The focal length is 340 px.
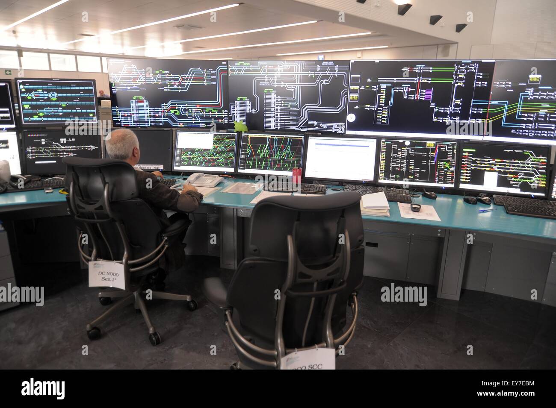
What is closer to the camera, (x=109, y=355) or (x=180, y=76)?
(x=109, y=355)

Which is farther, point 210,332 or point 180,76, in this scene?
point 180,76

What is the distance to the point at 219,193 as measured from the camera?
98.1 inches

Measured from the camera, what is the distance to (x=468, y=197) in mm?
2434

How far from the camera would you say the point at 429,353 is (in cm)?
202

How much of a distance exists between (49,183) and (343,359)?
2401 mm

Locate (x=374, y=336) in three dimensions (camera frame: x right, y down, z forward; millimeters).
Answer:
(610, 835, 2166)

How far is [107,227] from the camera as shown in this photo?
1899mm

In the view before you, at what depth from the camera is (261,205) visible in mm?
1116

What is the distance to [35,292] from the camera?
257 cm

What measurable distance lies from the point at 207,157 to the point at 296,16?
502 centimetres

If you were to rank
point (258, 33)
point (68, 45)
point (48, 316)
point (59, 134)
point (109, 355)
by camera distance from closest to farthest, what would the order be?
point (109, 355), point (48, 316), point (59, 134), point (258, 33), point (68, 45)

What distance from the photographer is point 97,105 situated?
2.92m

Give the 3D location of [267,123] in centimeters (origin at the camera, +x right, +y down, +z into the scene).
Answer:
(-9, -67, 289)

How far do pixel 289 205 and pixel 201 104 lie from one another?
215 centimetres

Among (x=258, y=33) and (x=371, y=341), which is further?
(x=258, y=33)

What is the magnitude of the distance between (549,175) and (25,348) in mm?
3502

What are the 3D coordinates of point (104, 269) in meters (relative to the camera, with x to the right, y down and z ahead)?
(-0.98, 0.37, 1.95)

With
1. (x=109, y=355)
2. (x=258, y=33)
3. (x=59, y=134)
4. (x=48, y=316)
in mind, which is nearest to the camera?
(x=109, y=355)

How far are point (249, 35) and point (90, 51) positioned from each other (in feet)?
24.4

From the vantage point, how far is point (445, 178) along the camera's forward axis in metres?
2.53

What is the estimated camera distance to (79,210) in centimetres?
185

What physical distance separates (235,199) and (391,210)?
1026 mm
